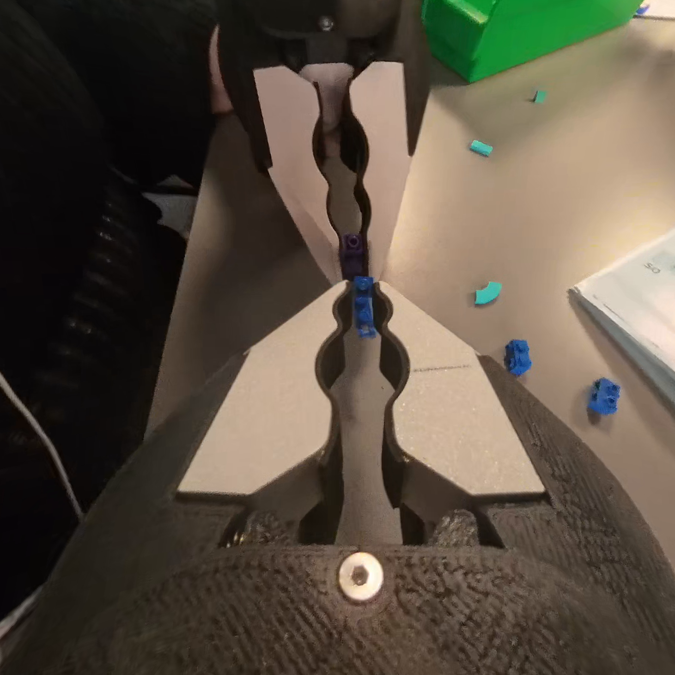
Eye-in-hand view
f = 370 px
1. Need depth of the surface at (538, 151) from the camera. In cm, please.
27.7
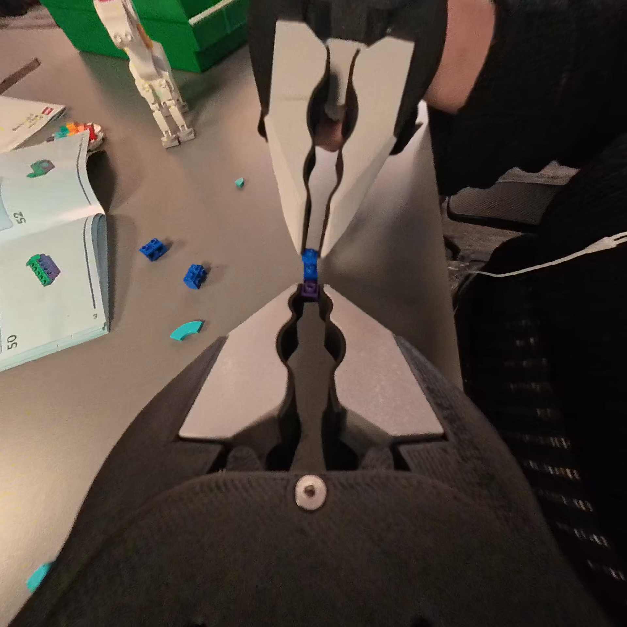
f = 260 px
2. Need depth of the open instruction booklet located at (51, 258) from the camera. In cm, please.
20.0
